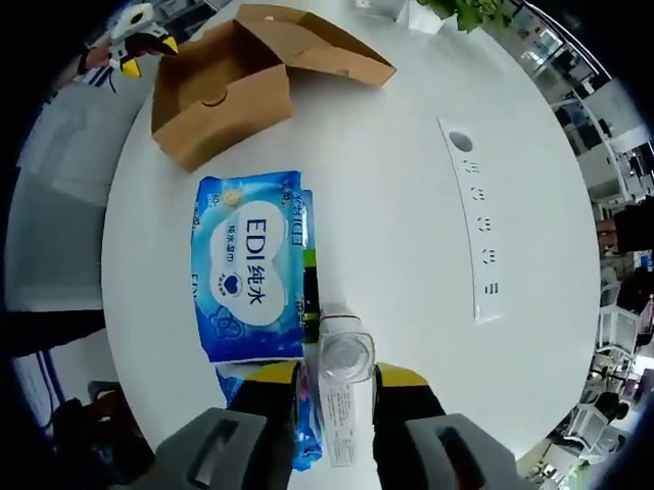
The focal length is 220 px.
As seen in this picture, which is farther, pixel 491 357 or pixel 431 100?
pixel 431 100

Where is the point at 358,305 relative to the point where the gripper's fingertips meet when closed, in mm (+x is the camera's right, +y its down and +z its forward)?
(12, -11, 89)

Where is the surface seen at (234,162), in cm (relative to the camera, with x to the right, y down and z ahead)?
(-12.2, -12.1, 22.0)

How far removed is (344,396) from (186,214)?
0.851 feet

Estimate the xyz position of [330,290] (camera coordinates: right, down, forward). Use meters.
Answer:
(-0.005, 0.028, 0.216)

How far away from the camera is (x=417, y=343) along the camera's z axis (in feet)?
0.710

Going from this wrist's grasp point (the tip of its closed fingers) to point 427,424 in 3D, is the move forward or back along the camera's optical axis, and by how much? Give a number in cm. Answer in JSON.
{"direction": "back", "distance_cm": 7.7}

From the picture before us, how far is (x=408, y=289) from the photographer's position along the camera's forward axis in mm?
220

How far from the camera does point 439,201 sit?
9.03 inches

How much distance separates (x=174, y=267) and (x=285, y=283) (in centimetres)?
15.5

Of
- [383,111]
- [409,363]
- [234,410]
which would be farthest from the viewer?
[383,111]

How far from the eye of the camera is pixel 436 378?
0.704 ft

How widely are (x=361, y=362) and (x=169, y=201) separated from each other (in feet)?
0.945

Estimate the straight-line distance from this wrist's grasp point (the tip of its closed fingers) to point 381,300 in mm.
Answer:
98

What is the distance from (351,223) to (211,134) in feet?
0.625

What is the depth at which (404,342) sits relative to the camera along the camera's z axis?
216 mm

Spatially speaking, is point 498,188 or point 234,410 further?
point 498,188

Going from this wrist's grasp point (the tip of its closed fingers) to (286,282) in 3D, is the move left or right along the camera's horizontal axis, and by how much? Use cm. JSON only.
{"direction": "left", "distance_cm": 5.3}

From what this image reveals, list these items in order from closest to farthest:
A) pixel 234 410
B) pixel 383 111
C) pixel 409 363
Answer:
pixel 234 410, pixel 409 363, pixel 383 111

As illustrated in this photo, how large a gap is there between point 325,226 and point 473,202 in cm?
19.5

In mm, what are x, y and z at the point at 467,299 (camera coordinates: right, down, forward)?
(159, 45, 223)

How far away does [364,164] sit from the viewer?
0.746 feet

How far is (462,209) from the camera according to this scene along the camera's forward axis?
0.231m

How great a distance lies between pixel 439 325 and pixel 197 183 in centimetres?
33.8

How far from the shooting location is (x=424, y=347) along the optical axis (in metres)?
0.217

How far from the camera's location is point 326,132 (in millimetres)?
228
